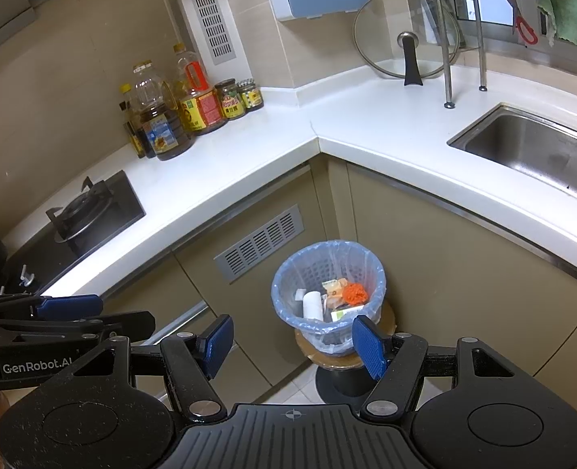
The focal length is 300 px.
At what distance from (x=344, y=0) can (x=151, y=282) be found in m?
0.855

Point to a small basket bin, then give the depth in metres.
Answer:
(284, 288), 0.682 metres

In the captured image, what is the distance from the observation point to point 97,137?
826 mm

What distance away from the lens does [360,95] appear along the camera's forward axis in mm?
791

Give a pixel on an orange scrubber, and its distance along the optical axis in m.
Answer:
(354, 293), 0.690 m

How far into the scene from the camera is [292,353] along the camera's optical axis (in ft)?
3.147

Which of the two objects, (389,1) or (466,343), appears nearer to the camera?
(466,343)

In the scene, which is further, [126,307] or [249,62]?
[249,62]

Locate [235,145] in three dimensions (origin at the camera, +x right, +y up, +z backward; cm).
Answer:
(-12.8, 21.6, -70.4)

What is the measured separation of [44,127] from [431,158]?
3.519ft

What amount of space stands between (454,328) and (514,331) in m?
0.176

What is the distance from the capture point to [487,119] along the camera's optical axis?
57.4 cm

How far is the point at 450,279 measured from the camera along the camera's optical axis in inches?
21.46

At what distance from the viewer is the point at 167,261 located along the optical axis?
55.0 centimetres

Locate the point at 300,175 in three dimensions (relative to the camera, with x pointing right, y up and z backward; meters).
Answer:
(0.027, 0.129, -0.658)

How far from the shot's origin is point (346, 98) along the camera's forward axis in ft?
2.596

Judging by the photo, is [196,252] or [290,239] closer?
[196,252]

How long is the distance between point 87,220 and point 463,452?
777 mm

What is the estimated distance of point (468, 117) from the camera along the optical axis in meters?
0.563
